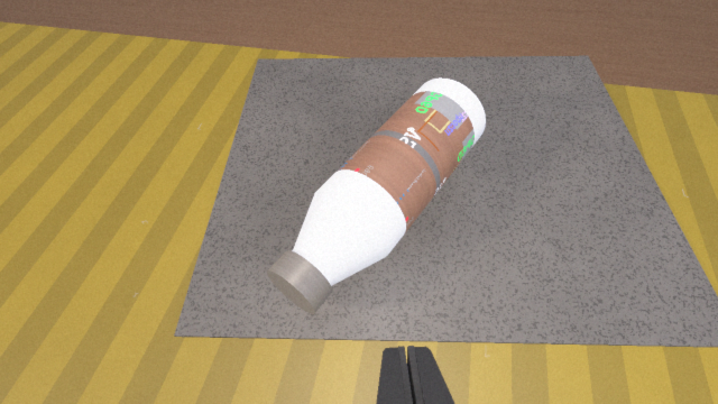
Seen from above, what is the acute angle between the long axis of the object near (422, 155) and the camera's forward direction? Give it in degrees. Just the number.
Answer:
39
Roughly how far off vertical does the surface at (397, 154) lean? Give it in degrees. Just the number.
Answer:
81
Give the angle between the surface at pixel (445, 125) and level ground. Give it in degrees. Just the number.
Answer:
30
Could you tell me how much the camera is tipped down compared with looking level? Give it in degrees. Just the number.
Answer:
54
